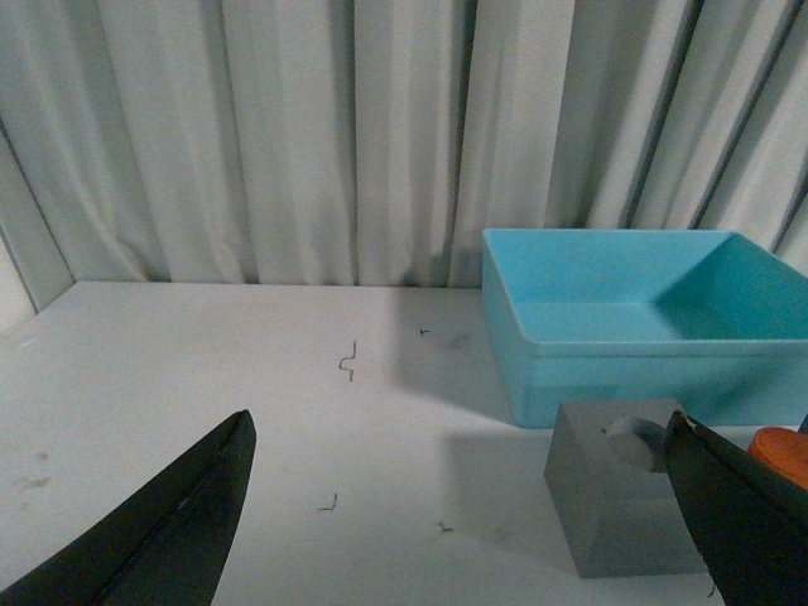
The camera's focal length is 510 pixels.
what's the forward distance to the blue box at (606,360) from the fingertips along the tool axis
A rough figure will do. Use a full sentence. Looking down the gripper's axis, the fingertips are behind the blue box at (606,360) by 26 cm.
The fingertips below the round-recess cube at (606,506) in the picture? No.
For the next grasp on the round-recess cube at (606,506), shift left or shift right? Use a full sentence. To bring the tool in line with the round-recess cube at (606,506), nudge it right.
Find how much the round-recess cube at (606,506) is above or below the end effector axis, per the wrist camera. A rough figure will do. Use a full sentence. To bring the jaws onto the round-recess cube at (606,506) vertically in the wrist view, the gripper should travel 18 cm down.
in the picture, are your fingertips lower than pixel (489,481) No.
